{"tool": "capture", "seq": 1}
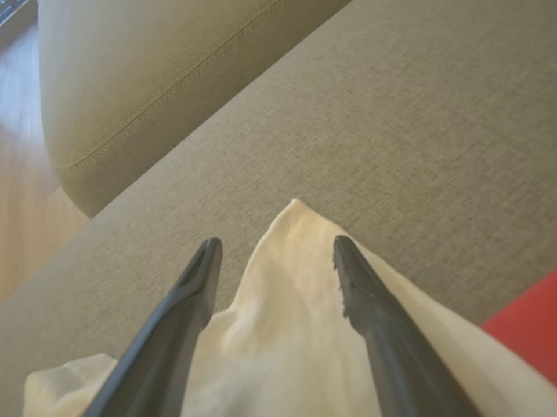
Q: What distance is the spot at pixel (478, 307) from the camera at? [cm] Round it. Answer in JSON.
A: {"estimate_cm": 9}
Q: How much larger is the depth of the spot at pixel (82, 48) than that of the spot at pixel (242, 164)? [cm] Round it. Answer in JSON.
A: {"estimate_cm": 23}
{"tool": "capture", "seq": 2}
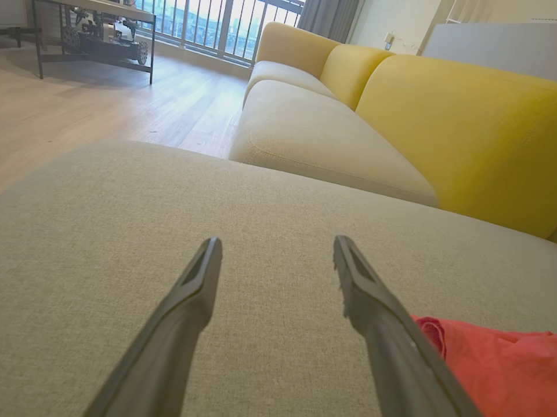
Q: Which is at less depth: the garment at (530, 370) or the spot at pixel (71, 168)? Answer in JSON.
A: {"estimate": "garment at (530, 370)"}
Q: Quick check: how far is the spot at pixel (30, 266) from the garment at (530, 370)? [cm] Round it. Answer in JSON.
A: {"estimate_cm": 39}
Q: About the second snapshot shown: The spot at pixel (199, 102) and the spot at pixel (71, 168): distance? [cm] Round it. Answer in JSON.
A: {"estimate_cm": 192}
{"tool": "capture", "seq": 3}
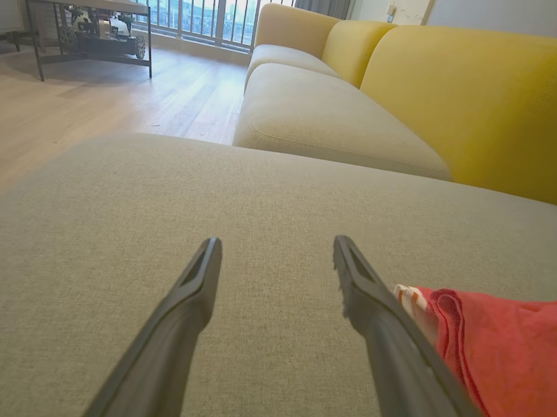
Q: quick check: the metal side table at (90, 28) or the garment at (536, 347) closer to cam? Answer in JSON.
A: {"estimate": "garment"}
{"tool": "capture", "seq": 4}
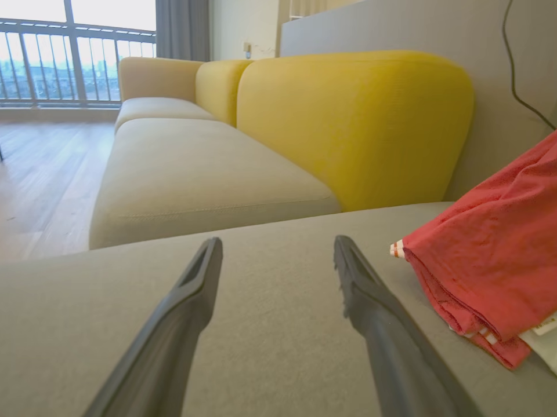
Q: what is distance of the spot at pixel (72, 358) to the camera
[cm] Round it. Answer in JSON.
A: {"estimate_cm": 21}
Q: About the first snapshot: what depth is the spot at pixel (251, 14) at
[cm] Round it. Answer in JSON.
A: {"estimate_cm": 33}
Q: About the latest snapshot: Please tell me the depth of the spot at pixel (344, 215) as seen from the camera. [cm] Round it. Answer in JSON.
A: {"estimate_cm": 52}
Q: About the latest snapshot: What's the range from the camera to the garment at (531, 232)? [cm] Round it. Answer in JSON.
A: {"estimate_cm": 25}
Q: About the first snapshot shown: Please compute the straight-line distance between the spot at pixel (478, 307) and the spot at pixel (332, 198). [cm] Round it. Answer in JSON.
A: {"estimate_cm": 7}
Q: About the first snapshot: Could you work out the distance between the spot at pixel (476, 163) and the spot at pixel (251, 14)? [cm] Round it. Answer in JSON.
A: {"estimate_cm": 32}
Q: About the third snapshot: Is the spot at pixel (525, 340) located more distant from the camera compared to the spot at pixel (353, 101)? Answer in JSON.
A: {"estimate": false}
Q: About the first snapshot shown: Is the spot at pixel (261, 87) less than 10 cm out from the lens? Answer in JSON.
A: {"estimate": false}
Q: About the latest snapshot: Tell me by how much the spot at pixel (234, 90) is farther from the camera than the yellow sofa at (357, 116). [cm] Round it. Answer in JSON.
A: {"estimate_cm": 91}
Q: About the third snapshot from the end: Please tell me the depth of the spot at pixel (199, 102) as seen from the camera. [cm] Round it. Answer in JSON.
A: {"estimate_cm": 209}
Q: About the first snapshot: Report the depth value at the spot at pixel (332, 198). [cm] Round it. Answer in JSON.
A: {"estimate_cm": 13}
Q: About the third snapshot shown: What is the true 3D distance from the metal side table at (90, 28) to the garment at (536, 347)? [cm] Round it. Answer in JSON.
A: {"estimate_cm": 326}
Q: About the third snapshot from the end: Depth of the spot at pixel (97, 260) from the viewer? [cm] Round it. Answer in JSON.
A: {"estimate_cm": 23}
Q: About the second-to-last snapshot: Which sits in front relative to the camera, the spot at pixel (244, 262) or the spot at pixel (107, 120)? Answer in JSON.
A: {"estimate": "spot at pixel (244, 262)"}
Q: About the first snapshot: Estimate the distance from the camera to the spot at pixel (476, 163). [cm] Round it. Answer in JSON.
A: {"estimate_cm": 11}
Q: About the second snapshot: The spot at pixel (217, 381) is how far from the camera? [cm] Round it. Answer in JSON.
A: {"estimate_cm": 18}
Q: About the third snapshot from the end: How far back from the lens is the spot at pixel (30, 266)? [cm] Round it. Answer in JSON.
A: {"estimate_cm": 21}
